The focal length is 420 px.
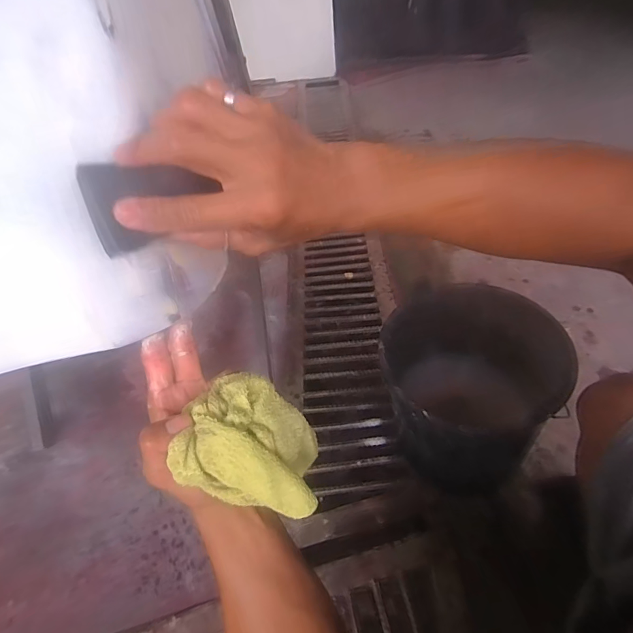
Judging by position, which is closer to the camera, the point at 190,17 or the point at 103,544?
the point at 190,17

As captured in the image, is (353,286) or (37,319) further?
(353,286)

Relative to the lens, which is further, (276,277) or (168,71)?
(276,277)

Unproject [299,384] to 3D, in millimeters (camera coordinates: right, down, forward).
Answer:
(-43, 168, 1035)

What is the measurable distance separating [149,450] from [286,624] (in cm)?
18.4

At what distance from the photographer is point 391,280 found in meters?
1.297

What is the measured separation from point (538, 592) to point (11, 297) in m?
0.915

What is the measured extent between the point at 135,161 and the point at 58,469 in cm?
94.9

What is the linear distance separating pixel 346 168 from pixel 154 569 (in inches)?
32.57

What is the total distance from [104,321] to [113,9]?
0.640 ft

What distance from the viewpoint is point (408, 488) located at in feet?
2.725

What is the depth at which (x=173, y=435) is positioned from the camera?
0.287m

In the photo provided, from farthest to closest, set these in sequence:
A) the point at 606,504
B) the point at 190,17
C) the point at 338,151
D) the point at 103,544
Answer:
the point at 103,544
the point at 606,504
the point at 190,17
the point at 338,151

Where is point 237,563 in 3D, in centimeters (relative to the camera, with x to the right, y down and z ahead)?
(-6.4, 20.0, 33.8)

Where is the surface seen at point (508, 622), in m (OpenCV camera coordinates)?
(0.332, 0.530, 0.721)

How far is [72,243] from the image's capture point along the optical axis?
10.47 inches

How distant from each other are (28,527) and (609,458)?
1049 mm

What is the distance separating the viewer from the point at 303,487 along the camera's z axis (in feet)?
0.970

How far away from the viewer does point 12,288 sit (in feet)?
0.920

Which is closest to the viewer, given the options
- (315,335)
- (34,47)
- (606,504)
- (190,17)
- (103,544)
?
(34,47)

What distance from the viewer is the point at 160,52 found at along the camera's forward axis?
297 millimetres

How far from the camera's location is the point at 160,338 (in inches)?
13.19

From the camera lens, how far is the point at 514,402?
2.777 feet
